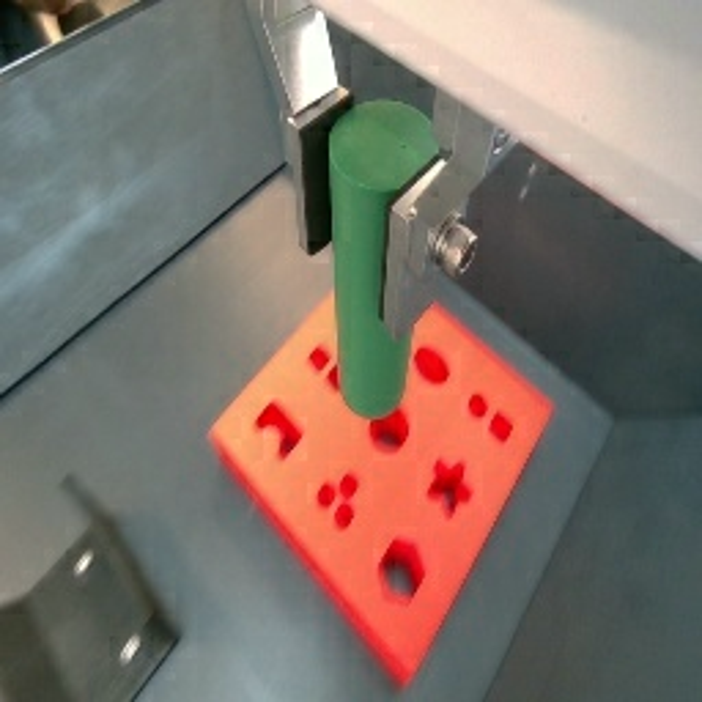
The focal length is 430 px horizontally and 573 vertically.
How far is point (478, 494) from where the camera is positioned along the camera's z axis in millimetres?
367

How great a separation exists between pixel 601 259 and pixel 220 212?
447 millimetres

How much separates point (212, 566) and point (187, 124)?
40.8 cm

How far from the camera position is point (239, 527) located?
402 millimetres

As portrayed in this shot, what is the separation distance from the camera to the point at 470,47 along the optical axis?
2.85 inches

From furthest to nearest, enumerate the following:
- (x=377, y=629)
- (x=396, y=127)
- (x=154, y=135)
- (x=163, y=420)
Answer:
1. (x=154, y=135)
2. (x=163, y=420)
3. (x=377, y=629)
4. (x=396, y=127)

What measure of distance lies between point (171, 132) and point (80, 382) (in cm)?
25.4

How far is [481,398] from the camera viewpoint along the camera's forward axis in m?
0.41

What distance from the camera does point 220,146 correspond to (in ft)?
1.87

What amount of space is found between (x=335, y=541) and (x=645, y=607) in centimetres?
23.5

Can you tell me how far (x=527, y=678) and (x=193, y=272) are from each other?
1.543ft

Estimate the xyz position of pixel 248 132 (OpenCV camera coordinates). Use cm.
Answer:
(-13.1, -22.6, 59.0)

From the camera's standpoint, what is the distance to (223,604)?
374 mm

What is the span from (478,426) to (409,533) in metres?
0.10

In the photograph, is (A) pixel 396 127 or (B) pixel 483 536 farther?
(B) pixel 483 536

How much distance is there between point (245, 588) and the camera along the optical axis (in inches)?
14.94

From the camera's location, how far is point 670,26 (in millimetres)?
55

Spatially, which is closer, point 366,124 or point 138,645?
point 366,124

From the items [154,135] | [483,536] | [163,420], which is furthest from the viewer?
[154,135]

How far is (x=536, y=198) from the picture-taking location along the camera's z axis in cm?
41.4

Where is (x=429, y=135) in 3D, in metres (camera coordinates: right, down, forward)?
(0.025, -0.046, 0.123)

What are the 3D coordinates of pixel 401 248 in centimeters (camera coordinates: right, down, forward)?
(1.6, -2.1, 11.6)

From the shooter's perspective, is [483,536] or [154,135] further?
[154,135]
